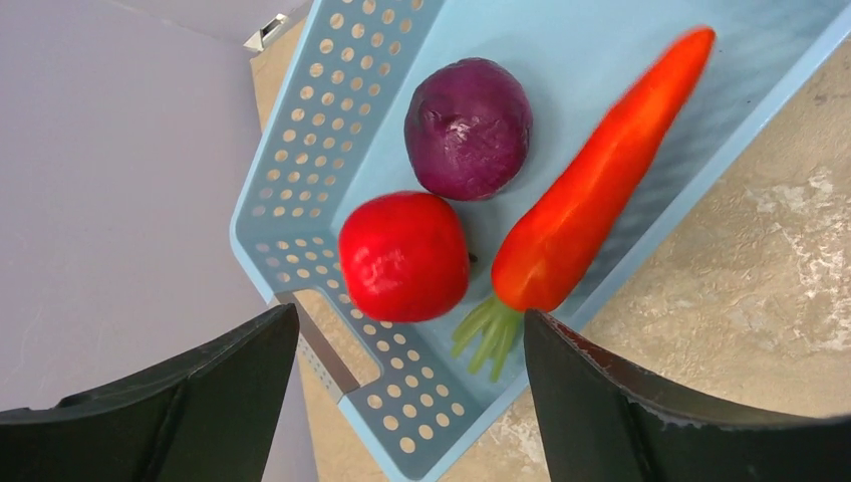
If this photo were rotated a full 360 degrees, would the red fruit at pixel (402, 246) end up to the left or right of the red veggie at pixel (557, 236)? Left
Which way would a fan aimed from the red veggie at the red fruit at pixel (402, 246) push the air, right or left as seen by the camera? Left
